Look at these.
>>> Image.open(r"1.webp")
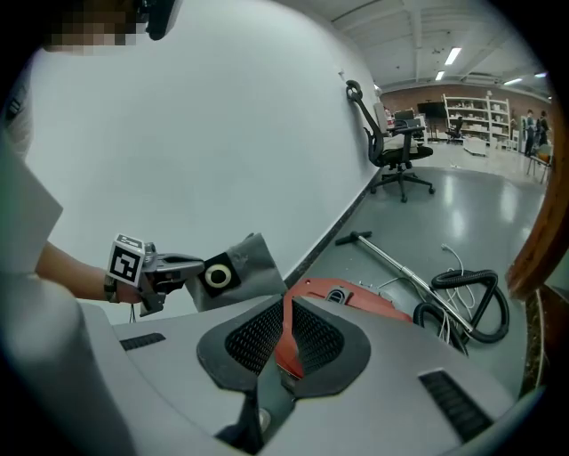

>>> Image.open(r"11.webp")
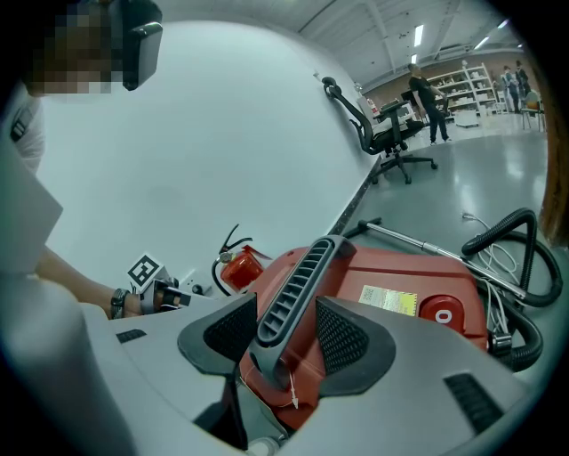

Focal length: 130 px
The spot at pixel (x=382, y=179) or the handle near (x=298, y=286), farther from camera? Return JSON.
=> {"result": "spot at pixel (x=382, y=179)"}
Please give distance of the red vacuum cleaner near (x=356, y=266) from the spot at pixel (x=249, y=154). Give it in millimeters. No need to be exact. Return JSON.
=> {"result_mm": 603}
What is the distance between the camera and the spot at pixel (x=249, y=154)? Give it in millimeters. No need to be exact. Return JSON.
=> {"result_mm": 540}
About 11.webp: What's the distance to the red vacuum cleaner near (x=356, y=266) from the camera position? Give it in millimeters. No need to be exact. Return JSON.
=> {"result_mm": 122}
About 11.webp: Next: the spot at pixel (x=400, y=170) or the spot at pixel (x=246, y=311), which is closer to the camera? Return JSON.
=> {"result": "spot at pixel (x=246, y=311)"}
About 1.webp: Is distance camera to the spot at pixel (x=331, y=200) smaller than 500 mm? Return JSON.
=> {"result": false}
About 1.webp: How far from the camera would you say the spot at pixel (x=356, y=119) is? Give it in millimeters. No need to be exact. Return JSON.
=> {"result_mm": 1040}
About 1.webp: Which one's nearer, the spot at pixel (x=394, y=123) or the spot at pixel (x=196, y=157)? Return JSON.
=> {"result": "spot at pixel (x=196, y=157)"}
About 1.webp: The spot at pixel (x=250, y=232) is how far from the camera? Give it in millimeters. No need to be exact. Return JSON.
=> {"result_mm": 564}
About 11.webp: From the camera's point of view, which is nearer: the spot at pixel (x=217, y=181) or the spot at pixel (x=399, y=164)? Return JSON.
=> {"result": "spot at pixel (x=217, y=181)"}
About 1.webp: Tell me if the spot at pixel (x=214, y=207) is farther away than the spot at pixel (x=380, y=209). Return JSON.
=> {"result": false}
